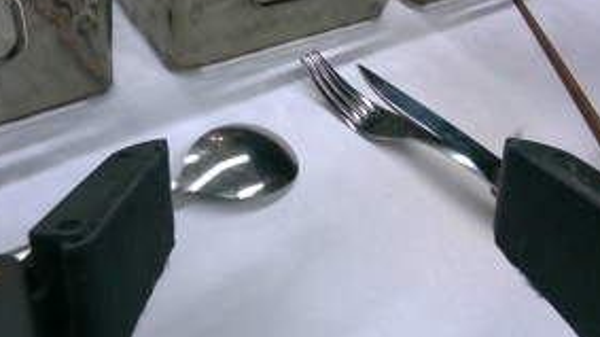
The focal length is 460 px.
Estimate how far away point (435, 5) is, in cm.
32.8
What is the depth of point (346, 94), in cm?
23.1
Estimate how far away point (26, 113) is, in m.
0.17
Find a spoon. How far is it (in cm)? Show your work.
Position in the image: (234, 164)
Opposite edges: (183, 163), (295, 163)
Span in the image = 295 - 183 = 112 px
Actual span ≈ 4.6 cm
Distance from the camera = focal length · actual span / span in the image = 460 · 4.6 / 112 = 18.9 cm
